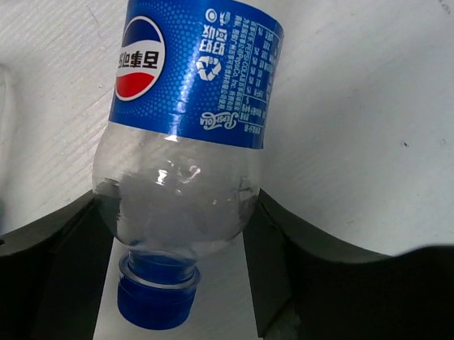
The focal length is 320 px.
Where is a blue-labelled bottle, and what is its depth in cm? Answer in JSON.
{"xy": [176, 168], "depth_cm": 10.3}
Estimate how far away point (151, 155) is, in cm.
10.5
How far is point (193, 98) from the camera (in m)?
0.103
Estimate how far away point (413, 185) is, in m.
0.144
